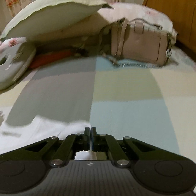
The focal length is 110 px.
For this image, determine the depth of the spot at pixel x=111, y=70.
12.3 inches

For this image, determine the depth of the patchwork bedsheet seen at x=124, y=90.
9.9 inches

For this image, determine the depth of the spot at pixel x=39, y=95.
11.0 inches

